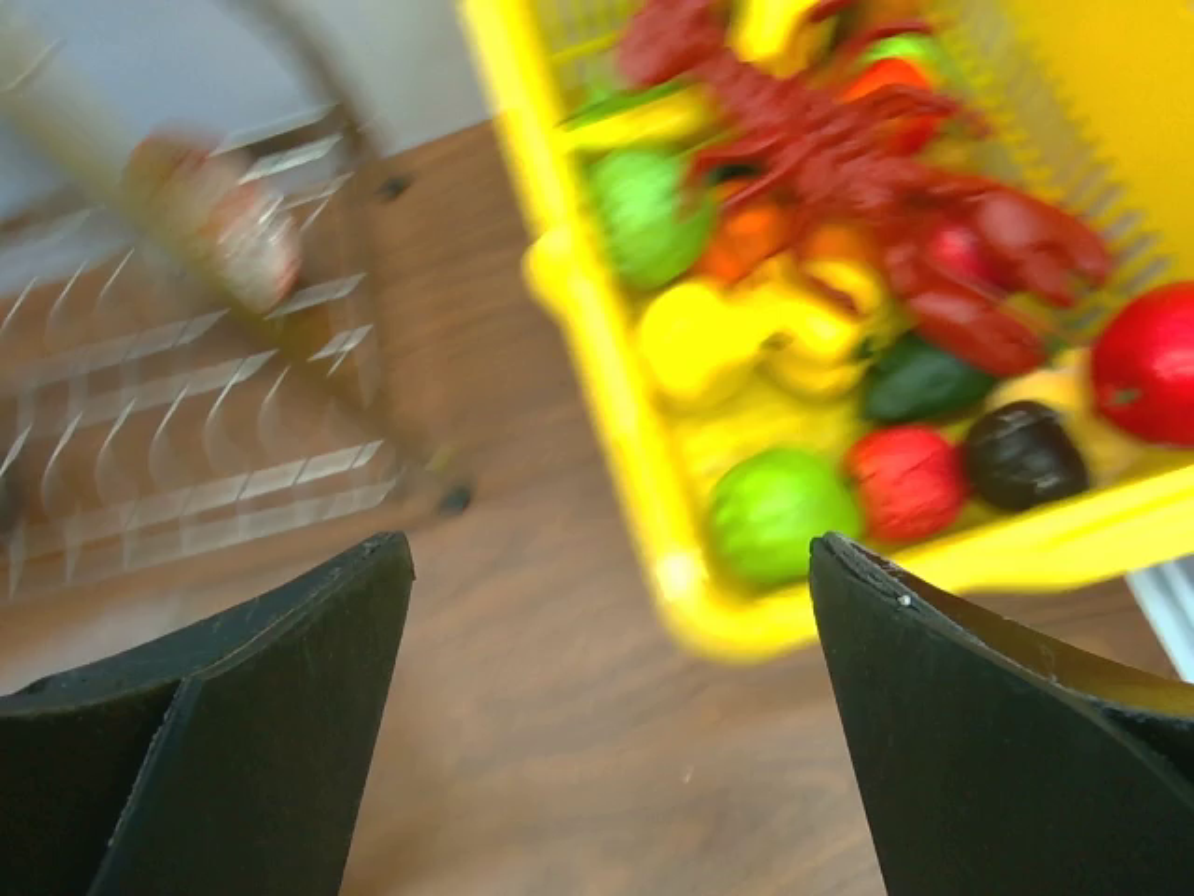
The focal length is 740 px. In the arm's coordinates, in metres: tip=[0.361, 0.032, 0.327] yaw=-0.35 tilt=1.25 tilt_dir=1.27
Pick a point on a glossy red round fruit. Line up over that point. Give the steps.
Glossy red round fruit: at (1142, 359)
Spot straight below the gripper: (679, 674)
Error right in the image ≈ 0.211 m
Error up in the image ≈ 0.118 m
Image right, in the arm's axes = (cos(yaw), sin(yaw)) = (cos(-0.35), sin(-0.35)) = (0.939, -0.343)
Image up, in the arm's axes = (-sin(yaw), cos(yaw)) = (0.343, 0.939)
Move = error right * image right + error up * image up = 0.211 * (0.939, -0.343) + 0.118 * (0.343, 0.939) = (0.239, 0.038) m
Goal = tip + move = (0.361, 0.032) + (0.239, 0.038) = (0.600, 0.070) m
Distance to move = sqrt(0.239^2 + 0.038^2) = 0.242 m
Already lined up (within 0.02 m)? 0.242 >= 0.02, so no
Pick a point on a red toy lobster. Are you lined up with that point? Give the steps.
Red toy lobster: at (818, 144)
Spot straight below the gripper: (679, 674)
Error right in the image ≈ 0.087 m
Error up in the image ≈ 0.252 m
Image right, in the arm's axes = (cos(yaw), sin(yaw)) = (cos(-0.35), sin(-0.35)) = (0.939, -0.343)
Image up, in the arm's axes = (-sin(yaw), cos(yaw)) = (0.343, 0.939)
Move = error right * image right + error up * image up = 0.087 * (0.939, -0.343) + 0.252 * (0.343, 0.939) = (0.168, 0.207) m
Goal = tip + move = (0.361, 0.032) + (0.168, 0.207) = (0.529, 0.239) m
Distance to move = sqrt(0.168^2 + 0.207^2) = 0.267 m
Lined up (within 0.02 m)? 0.267 >= 0.02, so no
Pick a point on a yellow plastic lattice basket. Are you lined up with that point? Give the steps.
Yellow plastic lattice basket: at (1075, 88)
Spot straight below the gripper: (679, 674)
Error right in the image ≈ 0.226 m
Error up in the image ≈ 0.287 m
Image right, in the arm's axes = (cos(yaw), sin(yaw)) = (cos(-0.35), sin(-0.35)) = (0.939, -0.343)
Image up, in the arm's axes = (-sin(yaw), cos(yaw)) = (0.343, 0.939)
Move = error right * image right + error up * image up = 0.226 * (0.939, -0.343) + 0.287 * (0.343, 0.939) = (0.311, 0.192) m
Goal = tip + move = (0.361, 0.032) + (0.311, 0.192) = (0.672, 0.224) m
Distance to move = sqrt(0.311^2 + 0.192^2) = 0.365 m
Lined up (within 0.02 m)? 0.365 >= 0.02, so no
